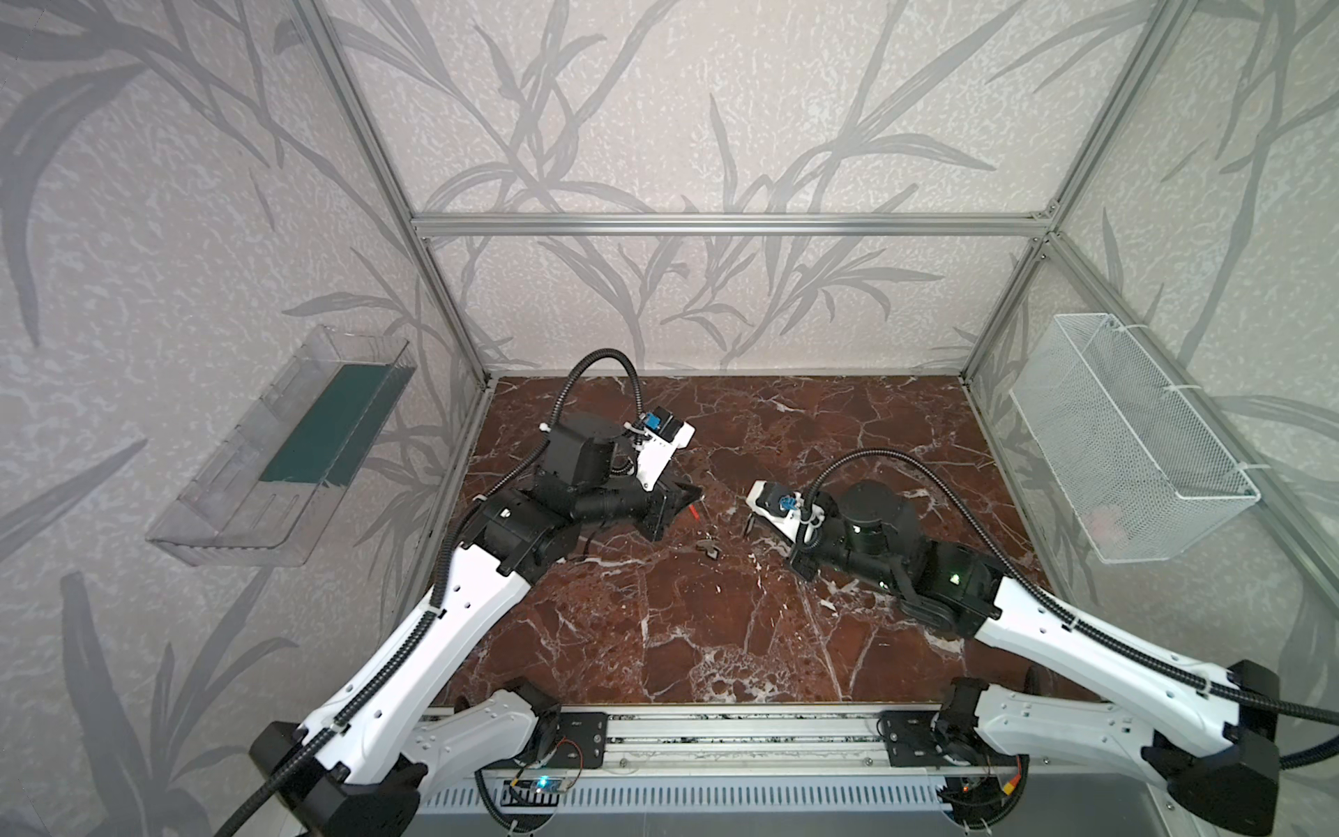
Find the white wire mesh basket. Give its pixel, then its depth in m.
(1139, 488), 0.782 m
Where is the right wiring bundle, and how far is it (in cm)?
(973, 802), 73.6 cm
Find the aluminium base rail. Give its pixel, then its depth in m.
(826, 741), 0.760 m
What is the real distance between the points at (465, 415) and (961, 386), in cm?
119.7
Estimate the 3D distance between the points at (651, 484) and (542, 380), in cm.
75.8
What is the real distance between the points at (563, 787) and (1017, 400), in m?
0.957
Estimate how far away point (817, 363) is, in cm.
127.5
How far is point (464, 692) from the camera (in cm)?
79.9
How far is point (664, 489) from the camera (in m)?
0.585
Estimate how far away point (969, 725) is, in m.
0.634
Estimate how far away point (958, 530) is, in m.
0.978
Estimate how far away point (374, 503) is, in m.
0.893
